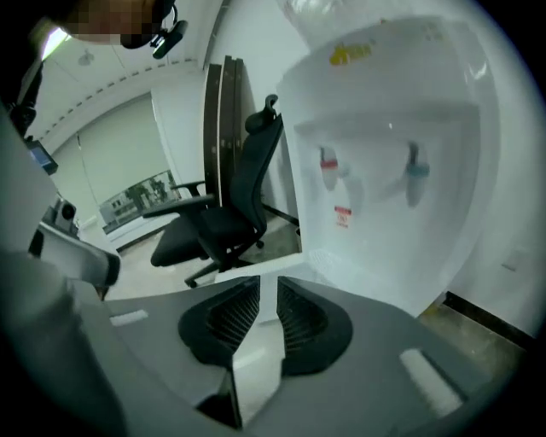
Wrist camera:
which one is more distant the black office chair @ (x=223, y=223) or point (x=372, y=150)
Answer in a sentence.
Answer: The black office chair @ (x=223, y=223), it's more distant.
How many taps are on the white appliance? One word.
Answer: Two
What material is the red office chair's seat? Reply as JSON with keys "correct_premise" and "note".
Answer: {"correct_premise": false, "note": "The office chair is black, not red."}
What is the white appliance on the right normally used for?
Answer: Dispensing drinking water
Give me the range from the camera to point (x=272, y=121). I need it in mm. Tell me briefly.
Answer: 566 millimetres.
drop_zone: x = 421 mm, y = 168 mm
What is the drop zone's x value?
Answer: 421 mm
